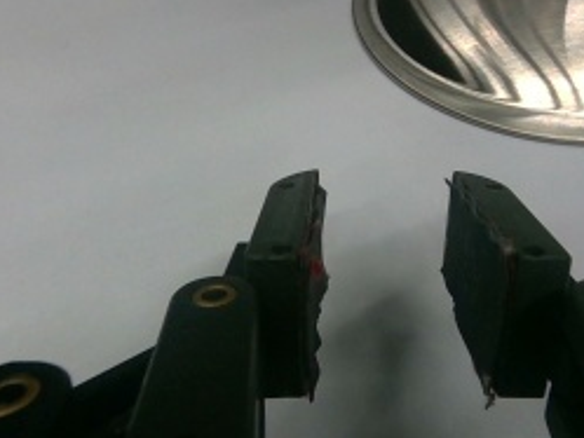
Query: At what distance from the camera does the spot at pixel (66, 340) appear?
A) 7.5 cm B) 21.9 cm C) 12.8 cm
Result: C
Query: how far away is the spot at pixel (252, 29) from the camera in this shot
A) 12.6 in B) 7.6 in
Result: B
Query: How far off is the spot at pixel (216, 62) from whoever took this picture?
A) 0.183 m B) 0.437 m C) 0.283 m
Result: A
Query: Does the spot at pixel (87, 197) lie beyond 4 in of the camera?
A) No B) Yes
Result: B
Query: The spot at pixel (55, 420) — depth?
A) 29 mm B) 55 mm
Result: B
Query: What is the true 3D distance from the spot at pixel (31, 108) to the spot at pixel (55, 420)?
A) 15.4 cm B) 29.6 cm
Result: A
